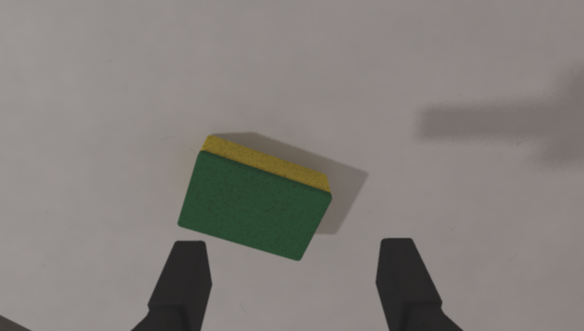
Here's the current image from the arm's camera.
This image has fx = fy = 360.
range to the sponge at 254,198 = 0.22 m
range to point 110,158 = 0.24 m
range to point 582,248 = 0.29 m
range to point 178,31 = 0.21 m
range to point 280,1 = 0.20 m
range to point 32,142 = 0.23 m
